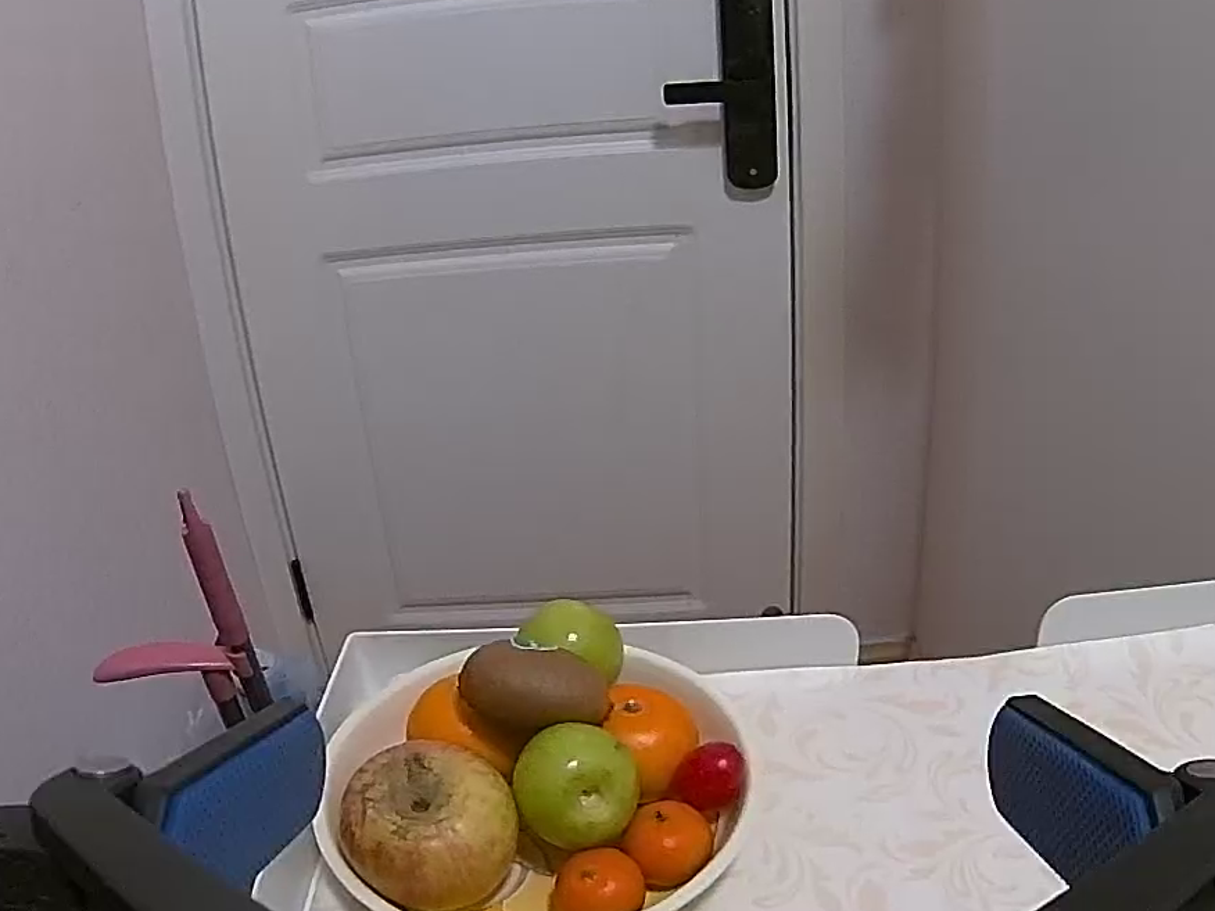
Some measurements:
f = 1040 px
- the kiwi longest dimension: 6.2 cm
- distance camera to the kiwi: 41.7 cm
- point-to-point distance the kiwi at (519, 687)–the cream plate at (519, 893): 8.8 cm
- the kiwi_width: 3.6 cm
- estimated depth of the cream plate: 40.4 cm
